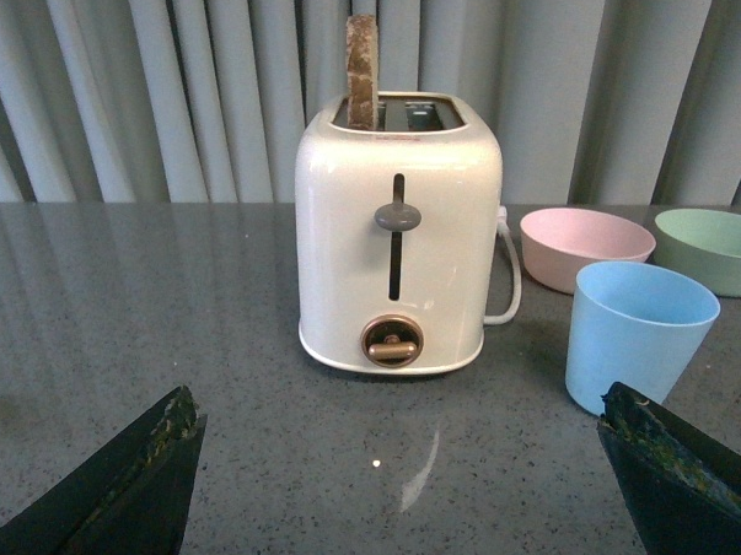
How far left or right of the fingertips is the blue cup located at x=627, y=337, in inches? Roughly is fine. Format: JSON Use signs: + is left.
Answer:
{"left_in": -6}
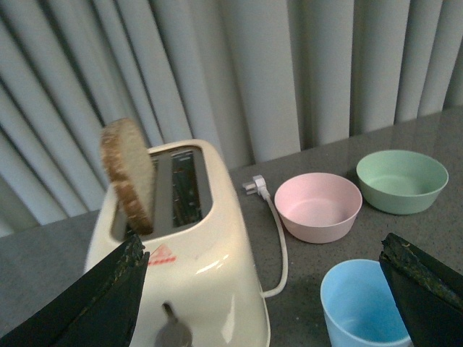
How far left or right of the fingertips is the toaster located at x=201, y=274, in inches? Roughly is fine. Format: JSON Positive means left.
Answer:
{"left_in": 1}
